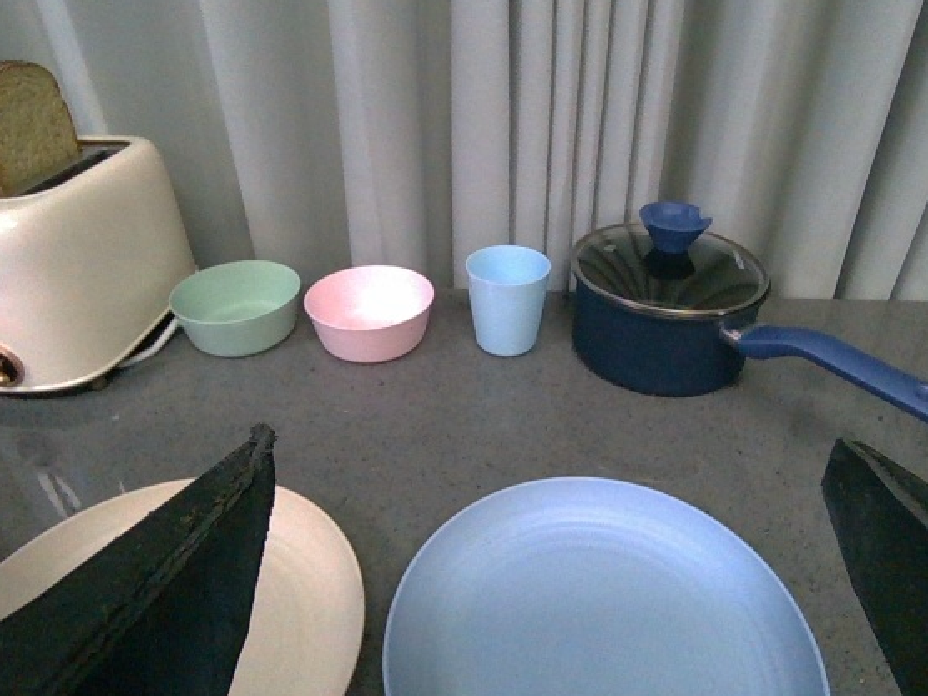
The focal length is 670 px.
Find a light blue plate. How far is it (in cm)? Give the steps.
Location: (606, 603)
Edges: (398, 589), (786, 589)
Apparent size = 786 - 398 = 388 px
Actual size ≈ 21.4 cm
Depth = focal length * actual size / apparent size = 670 * 21.4 / 388 = 37.0 cm
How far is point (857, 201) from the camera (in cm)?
64.3
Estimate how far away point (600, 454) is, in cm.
50.2
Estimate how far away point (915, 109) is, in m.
0.594
